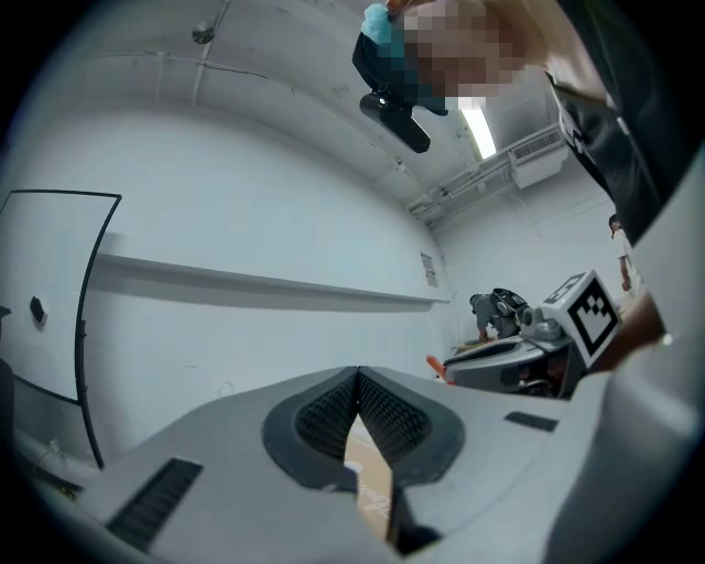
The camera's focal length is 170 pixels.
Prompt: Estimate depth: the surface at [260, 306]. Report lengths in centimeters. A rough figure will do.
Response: 92 cm.

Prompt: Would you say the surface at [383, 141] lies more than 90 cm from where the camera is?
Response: Yes.

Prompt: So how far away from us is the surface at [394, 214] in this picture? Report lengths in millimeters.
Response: 2116 mm.

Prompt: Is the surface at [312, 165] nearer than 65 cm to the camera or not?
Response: No.

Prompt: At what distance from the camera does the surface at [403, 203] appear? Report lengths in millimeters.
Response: 2376 mm.

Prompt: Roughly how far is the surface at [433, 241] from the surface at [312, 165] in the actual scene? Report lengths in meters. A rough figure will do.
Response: 2.32 m.

